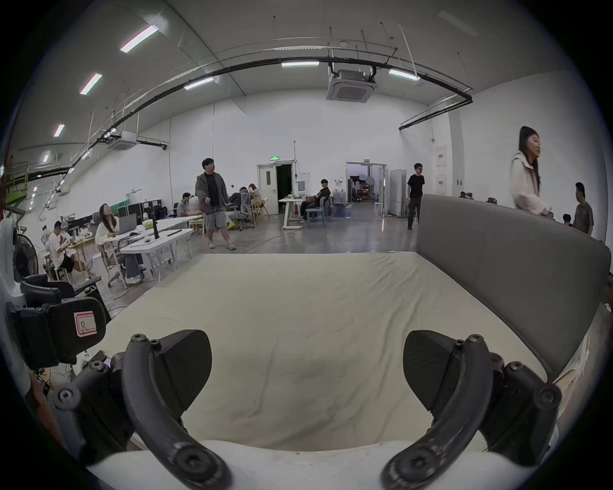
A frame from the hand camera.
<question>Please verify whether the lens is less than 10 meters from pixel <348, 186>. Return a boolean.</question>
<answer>True</answer>
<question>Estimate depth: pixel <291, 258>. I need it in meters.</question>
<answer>The depth is 1.408 meters.</answer>
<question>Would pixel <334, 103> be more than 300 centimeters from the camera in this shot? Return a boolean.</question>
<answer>True</answer>
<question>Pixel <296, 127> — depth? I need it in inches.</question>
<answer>Somewhere near 242.9 inches.</answer>
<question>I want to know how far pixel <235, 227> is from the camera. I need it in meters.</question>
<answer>4.915 meters from the camera.</answer>
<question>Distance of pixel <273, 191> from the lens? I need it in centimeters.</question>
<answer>699.3 centimeters from the camera.</answer>
